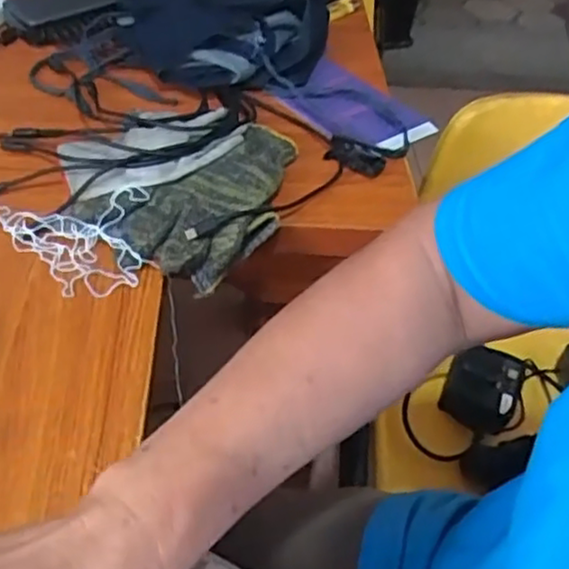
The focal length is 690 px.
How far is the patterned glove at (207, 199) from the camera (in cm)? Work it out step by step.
Edges: (155, 266), (289, 140)
Actual size ≈ 14.5 cm
Size in pixels = √((289 − 155)² + (266 − 140)²) = 184 px
Depth = focal length × actual size ÷ size in pixels = 690 × 14.5 ÷ 184 = 54.4 cm
